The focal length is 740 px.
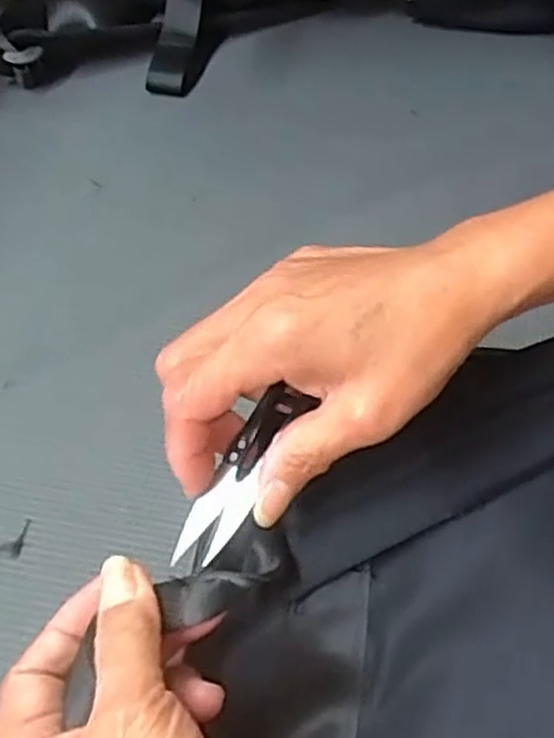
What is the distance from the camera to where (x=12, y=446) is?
0.403 m

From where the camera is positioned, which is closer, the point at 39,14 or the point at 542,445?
the point at 542,445

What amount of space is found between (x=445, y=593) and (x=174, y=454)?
112 millimetres

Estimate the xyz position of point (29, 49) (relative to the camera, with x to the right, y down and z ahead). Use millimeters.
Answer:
(-180, -236, 549)

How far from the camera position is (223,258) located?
0.464 metres

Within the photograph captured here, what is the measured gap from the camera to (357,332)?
24.0cm

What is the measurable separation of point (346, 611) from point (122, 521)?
0.124m

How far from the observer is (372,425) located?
24.6cm

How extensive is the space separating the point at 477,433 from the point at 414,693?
9.2cm

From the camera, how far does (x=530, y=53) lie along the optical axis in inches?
21.63

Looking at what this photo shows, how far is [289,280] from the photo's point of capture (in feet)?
0.840

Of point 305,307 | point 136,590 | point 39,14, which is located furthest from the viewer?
point 39,14

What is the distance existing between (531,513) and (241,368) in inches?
4.97

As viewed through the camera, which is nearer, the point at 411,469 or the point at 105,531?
the point at 411,469

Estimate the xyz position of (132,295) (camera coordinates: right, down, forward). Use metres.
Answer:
(-0.081, -0.046, 0.453)

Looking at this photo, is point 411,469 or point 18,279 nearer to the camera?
point 411,469

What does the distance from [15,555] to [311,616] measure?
146 mm

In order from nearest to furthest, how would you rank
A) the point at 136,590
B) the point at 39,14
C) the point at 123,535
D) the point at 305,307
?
the point at 305,307, the point at 136,590, the point at 123,535, the point at 39,14

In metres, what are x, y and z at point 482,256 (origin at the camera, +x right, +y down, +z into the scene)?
(0.072, -0.039, 0.249)

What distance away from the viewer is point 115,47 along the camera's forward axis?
571 millimetres

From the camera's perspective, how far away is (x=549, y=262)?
24.6cm

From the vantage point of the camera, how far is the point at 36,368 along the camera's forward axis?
427 mm

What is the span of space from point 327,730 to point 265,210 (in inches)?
11.63
